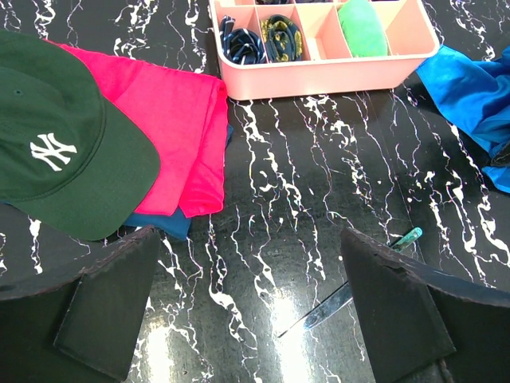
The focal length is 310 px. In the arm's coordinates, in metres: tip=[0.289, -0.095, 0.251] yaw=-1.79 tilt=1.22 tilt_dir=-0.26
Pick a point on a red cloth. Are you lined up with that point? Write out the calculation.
Red cloth: pixel (178, 107)
Where the gripper would land if lowered vertically: (230, 278)
Error right in the image ≈ -0.078 m
Error up in the image ≈ 0.207 m
Image right, in the arm's axes = (cos(yaw), sin(yaw)) = (cos(-1.79), sin(-1.79)) = (-0.217, -0.976)
Image up, in the arm's axes = (-sin(yaw), cos(yaw)) = (0.976, -0.217)
Move = error right × image right + error up × image up = -0.078 × (-0.217, -0.976) + 0.207 × (0.976, -0.217) = (0.219, 0.031) m
New position = tip + move = (0.289, -0.095) + (0.219, 0.031) = (0.508, -0.064) m
Distance to move = √(0.219² + 0.031²) = 0.221 m
Lined up (within 0.02 m)? 0.221 ≥ 0.02, so no
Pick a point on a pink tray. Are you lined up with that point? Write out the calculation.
Pink tray: pixel (328, 69)
Where the gripper would land if lowered vertically: (230, 278)
Error right in the image ≈ 0.115 m
Error up in the image ≈ 0.263 m
Image right, in the arm's axes = (cos(yaw), sin(yaw)) = (cos(-1.79), sin(-1.79)) = (-0.217, -0.976)
Image up, in the arm's axes = (-sin(yaw), cos(yaw)) = (0.976, -0.217)
Move = error right × image right + error up × image up = 0.115 × (-0.217, -0.976) + 0.263 × (0.976, -0.217) = (0.232, -0.169) m
New position = tip + move = (0.289, -0.095) + (0.232, -0.169) = (0.521, -0.264) m
Distance to move = √(0.232² + (-0.169)²) = 0.287 m
Lined up (within 0.02 m)? 0.287 ≥ 0.02, so no
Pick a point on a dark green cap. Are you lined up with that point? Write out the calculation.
Dark green cap: pixel (78, 163)
Where the gripper would land if lowered vertically: (230, 278)
Error right in the image ≈ -0.171 m
Error up in the image ≈ 0.108 m
Image right, in the arm's axes = (cos(yaw), sin(yaw)) = (cos(-1.79), sin(-1.79)) = (-0.217, -0.976)
Image up, in the arm's axes = (-sin(yaw), cos(yaw)) = (0.976, -0.217)
Move = error right × image right + error up × image up = -0.171 × (-0.217, -0.976) + 0.108 × (0.976, -0.217) = (0.143, 0.143) m
New position = tip + move = (0.289, -0.095) + (0.143, 0.143) = (0.432, 0.048) m
Distance to move = √(0.143² + 0.143²) = 0.202 m
Lined up (within 0.02 m)? 0.202 ≥ 0.02, so no
